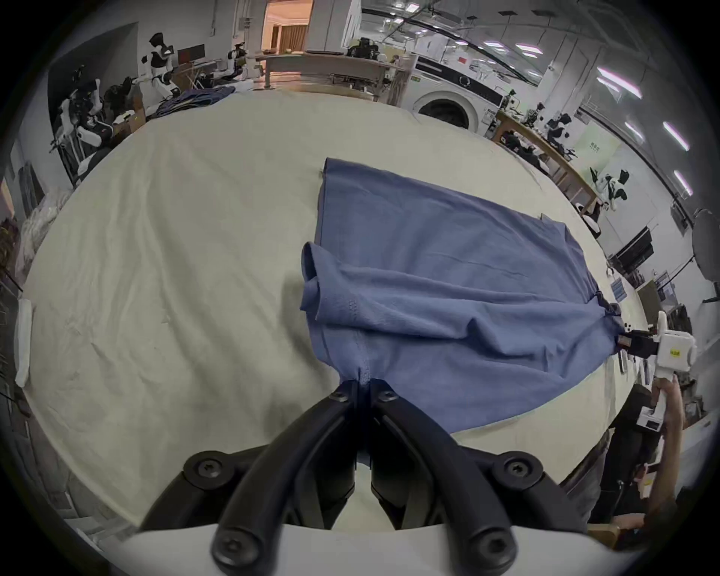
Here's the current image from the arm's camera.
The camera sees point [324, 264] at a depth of 6.1 in.
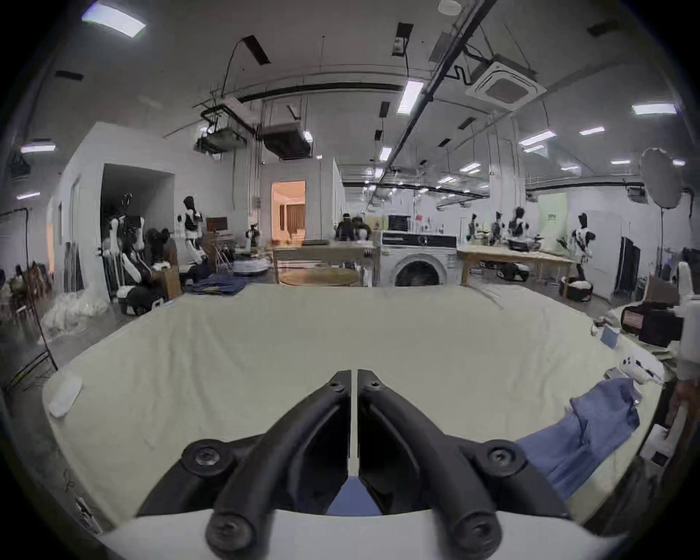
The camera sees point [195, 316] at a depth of 23.6 in.
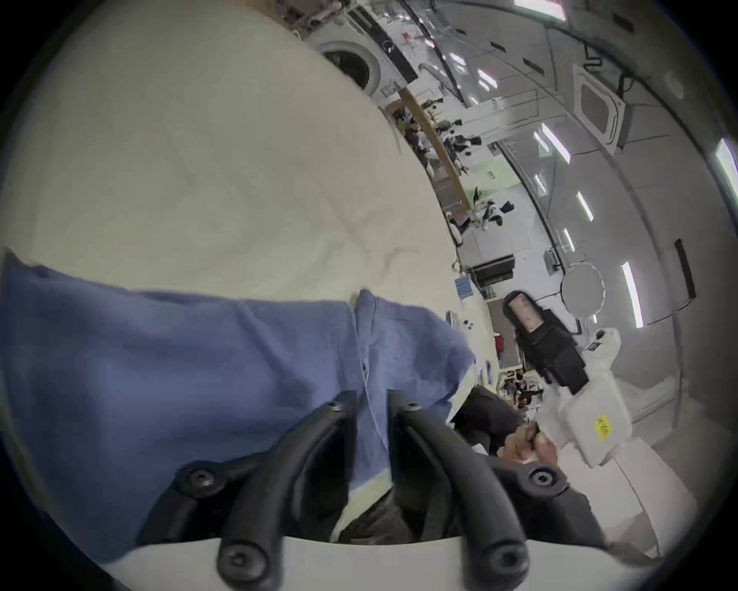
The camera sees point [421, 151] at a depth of 144.2 in.
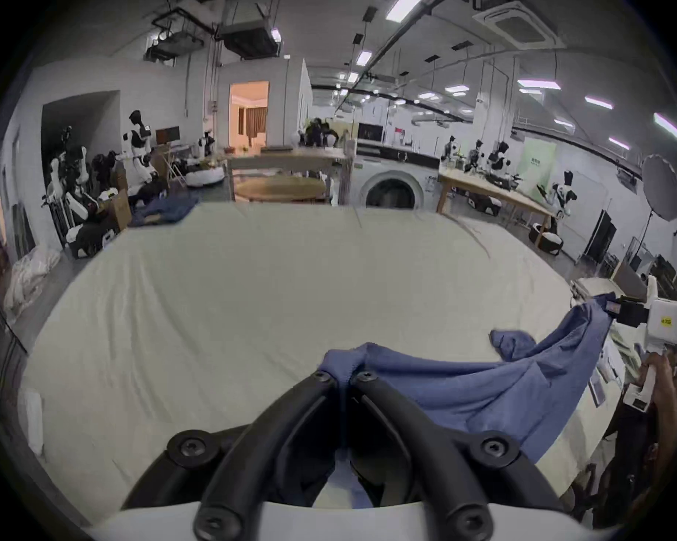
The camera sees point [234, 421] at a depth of 8.3 in.
